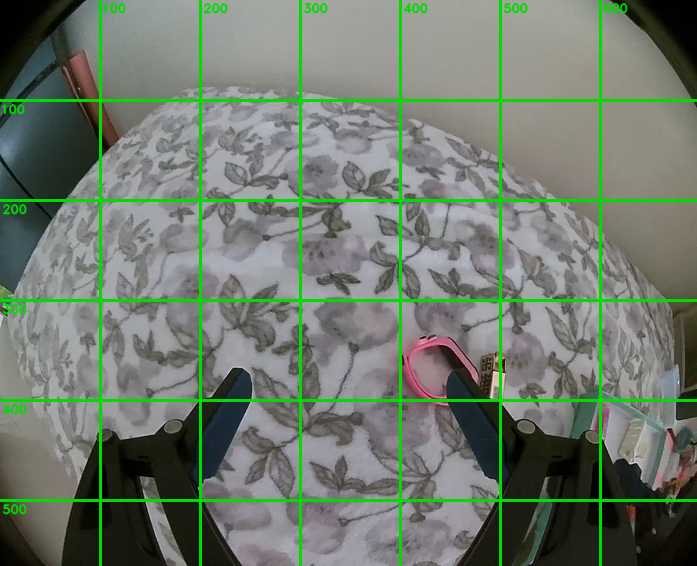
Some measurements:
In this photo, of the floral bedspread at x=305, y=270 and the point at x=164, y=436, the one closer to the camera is the point at x=164, y=436.
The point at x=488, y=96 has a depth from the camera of 267 millimetres.
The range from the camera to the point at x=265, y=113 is 339 millimetres.
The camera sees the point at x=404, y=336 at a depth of 219 millimetres.
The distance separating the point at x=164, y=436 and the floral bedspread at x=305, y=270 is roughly 189 millimetres.
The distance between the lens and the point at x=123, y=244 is 245 millimetres.
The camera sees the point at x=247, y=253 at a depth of 239 millimetres.
